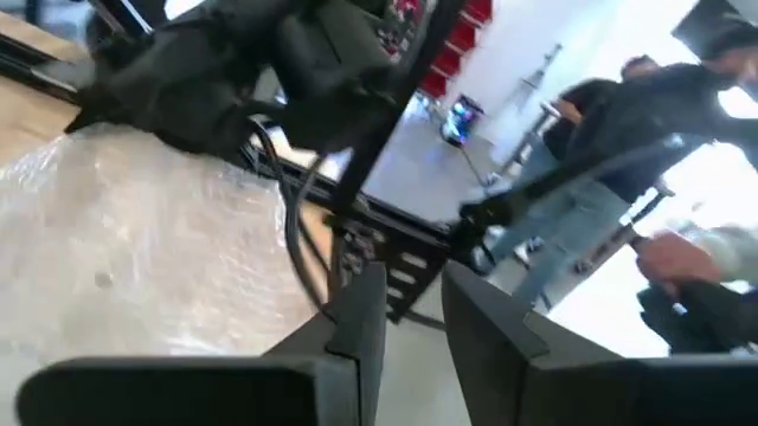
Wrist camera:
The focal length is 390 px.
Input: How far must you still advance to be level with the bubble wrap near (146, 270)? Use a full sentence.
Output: Along the gripper's pointing direction, the bubble wrap near (146, 270) lies ahead of the fingertips by 9.5 inches.
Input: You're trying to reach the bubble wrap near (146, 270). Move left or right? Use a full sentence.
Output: From the hand's current position, the bubble wrap near (146, 270) is to the left.
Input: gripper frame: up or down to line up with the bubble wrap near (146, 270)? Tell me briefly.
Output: It's down.
